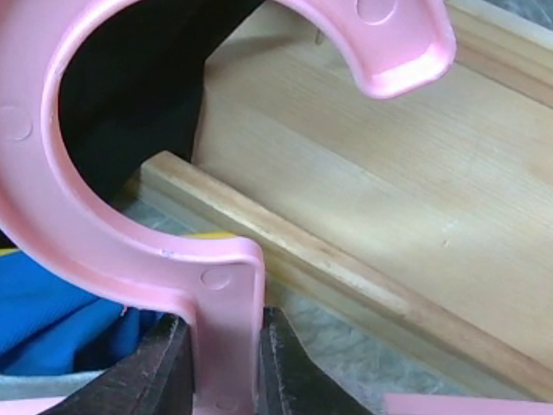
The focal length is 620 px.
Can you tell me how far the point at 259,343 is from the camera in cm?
11.4

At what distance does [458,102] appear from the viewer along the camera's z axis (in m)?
0.452

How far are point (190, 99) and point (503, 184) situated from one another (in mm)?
218

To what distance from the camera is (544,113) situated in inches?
17.75

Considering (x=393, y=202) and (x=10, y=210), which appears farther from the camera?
(x=393, y=202)

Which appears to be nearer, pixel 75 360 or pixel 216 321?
pixel 216 321

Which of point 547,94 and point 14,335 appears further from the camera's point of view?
point 547,94

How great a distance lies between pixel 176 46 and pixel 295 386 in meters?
0.327

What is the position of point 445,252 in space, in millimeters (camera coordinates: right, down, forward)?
(106, 29, 393)

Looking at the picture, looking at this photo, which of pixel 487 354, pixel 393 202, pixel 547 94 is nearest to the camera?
pixel 487 354

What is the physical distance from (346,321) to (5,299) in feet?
0.640

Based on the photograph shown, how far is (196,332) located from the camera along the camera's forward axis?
0.125 metres

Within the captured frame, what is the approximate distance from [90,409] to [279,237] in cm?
25.9

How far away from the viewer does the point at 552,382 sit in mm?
308

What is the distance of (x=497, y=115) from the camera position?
44.8 centimetres

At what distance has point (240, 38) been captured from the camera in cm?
47.0

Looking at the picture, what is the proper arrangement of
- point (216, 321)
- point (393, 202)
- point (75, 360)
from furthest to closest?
point (393, 202), point (75, 360), point (216, 321)

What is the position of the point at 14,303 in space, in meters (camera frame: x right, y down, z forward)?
(-0.114, 0.042, 0.262)

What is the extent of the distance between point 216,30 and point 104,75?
8.5 cm

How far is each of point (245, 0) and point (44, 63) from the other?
0.306 meters

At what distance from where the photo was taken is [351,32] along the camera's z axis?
0.097 meters

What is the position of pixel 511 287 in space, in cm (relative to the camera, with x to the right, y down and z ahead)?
(14.5, 5.0, 38.4)

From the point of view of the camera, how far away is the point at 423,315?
1.055ft
